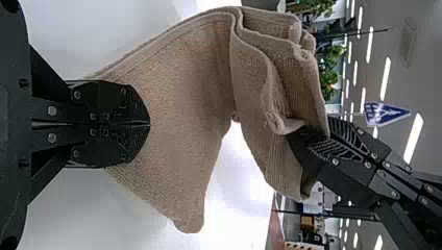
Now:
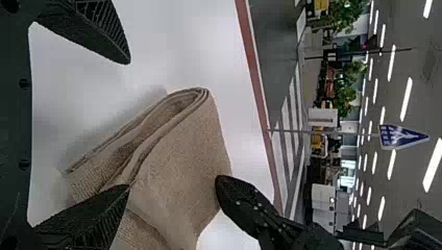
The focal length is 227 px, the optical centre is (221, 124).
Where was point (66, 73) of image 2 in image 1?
out of view
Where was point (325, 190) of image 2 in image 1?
hidden
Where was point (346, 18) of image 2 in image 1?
[325, 1]
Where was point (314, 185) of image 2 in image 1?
hidden
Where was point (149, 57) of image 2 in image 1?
out of view
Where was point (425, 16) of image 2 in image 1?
out of view
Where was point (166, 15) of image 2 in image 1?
out of view
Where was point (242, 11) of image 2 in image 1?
out of view
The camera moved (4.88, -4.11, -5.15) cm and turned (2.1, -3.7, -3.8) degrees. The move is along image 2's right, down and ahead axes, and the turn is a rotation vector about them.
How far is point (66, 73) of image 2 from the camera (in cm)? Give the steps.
Same point in image 1: out of view, so can't triangulate
Depth by eye: about 19.2 cm
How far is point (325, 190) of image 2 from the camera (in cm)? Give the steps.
Same point in image 1: hidden, so can't triangulate
Depth by eye: about 798.1 cm
